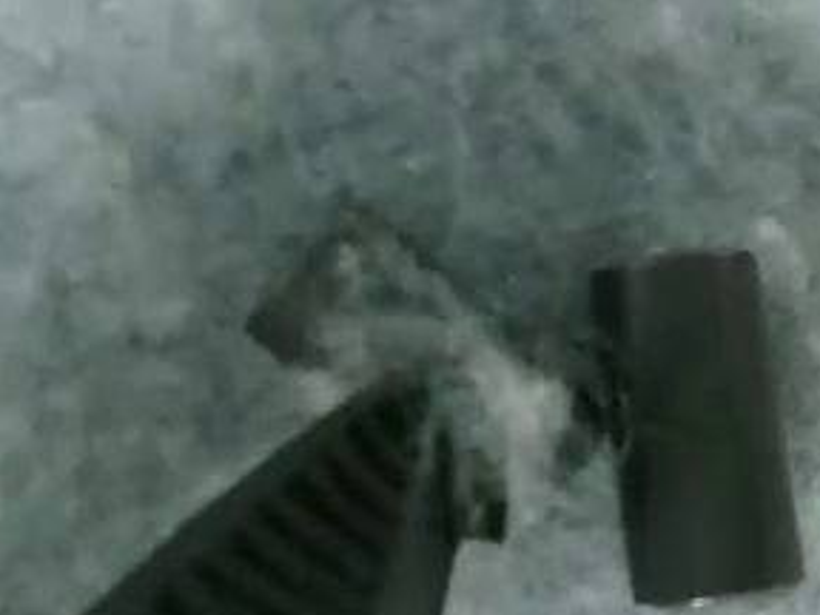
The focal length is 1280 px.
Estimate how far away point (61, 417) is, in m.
0.126
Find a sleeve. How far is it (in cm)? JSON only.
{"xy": [696, 425], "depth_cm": 12.4}
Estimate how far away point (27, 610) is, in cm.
12.2
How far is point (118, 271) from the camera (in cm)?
13.0
